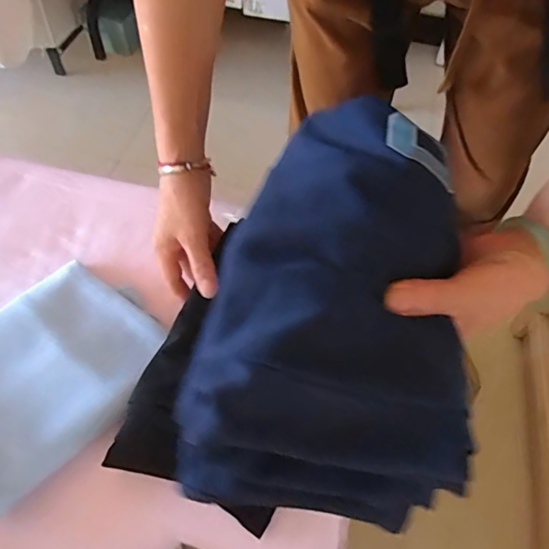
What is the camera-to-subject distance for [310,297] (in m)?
0.245

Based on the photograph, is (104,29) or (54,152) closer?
(54,152)

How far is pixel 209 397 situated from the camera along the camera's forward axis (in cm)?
21.6

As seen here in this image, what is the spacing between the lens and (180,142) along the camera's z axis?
1.370 ft

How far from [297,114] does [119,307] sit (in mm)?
328

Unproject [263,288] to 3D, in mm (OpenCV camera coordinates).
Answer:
(-5, 7, 250)

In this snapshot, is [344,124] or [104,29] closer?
[344,124]

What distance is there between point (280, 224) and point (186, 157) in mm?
186

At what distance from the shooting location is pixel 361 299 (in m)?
0.257

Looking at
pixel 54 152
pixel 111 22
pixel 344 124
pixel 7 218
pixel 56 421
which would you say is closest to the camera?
pixel 344 124

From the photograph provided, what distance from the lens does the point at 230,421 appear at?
21.3cm

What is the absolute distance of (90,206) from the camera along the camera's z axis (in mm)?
573

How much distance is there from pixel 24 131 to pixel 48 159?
11.8cm

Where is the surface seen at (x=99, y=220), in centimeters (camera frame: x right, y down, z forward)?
(-20.2, -6.4, 56.3)

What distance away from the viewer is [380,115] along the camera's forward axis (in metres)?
0.338

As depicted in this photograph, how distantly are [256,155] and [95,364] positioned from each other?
140.9cm

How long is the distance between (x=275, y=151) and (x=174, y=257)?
139.8 centimetres

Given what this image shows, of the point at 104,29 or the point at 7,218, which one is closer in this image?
the point at 7,218

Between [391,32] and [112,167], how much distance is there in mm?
915

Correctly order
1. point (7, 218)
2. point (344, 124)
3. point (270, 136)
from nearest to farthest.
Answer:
point (344, 124), point (7, 218), point (270, 136)

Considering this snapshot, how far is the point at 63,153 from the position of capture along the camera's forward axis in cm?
126.1

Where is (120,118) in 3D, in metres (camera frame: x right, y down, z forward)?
(-0.421, -0.430, 1.309)

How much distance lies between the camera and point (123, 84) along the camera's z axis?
136.3 centimetres
